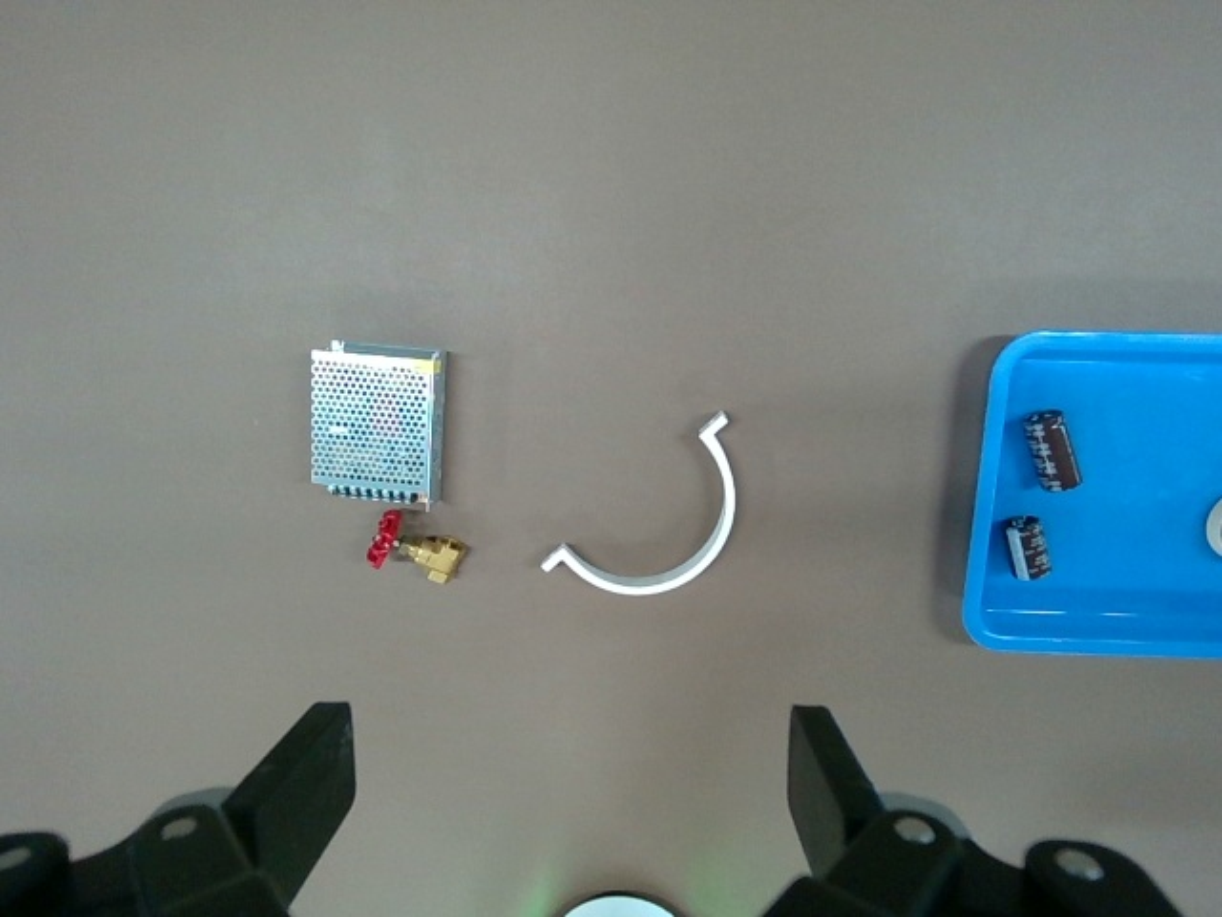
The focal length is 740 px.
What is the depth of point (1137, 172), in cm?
56.3
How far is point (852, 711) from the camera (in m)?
0.664
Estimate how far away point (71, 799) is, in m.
0.721
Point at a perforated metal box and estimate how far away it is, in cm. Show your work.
Pixel: (375, 396)
Edge pixels: (373, 499), (379, 346)
Span in the image = sqrt((379 - 373)**2 + (499 - 346)**2) = 153 px
Real span ~ 12.4 cm
Depth = focal length * real span / span in the image = 740 * 12.4 / 153 = 60.0 cm
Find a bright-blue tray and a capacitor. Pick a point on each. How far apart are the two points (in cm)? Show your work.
Bright-blue tray: at (1131, 587), depth ~ 62.8 cm
Capacitor: at (1045, 428), depth ~ 57.9 cm
Offset across the image ~ 16.8 cm
Depth offset = 62.8 - 57.9 = 4.9 cm
Total distance = sqrt(offset across the image**2 + depth offset**2) = sqrt(16.8**2 + 4.9**2) = 17.5 cm
